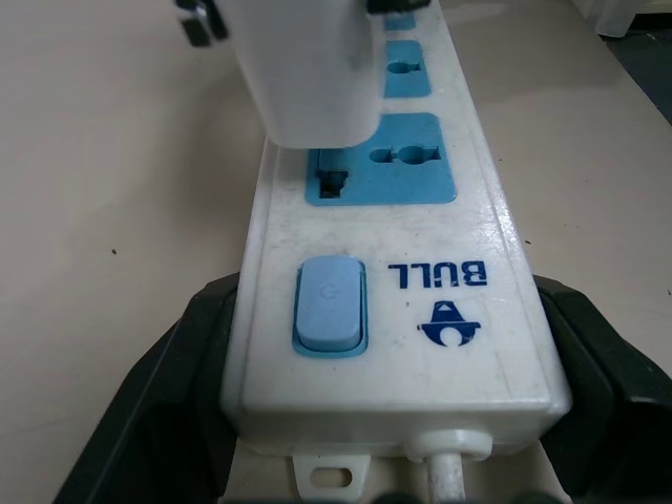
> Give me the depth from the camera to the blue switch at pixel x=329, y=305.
2.8 inches
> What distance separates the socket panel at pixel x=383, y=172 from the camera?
3.7 inches
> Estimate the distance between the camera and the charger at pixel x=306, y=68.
2.6 inches
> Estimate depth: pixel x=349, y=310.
2.8 inches
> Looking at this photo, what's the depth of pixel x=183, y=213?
5.3 inches
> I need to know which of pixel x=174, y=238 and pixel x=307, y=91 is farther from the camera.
pixel x=174, y=238
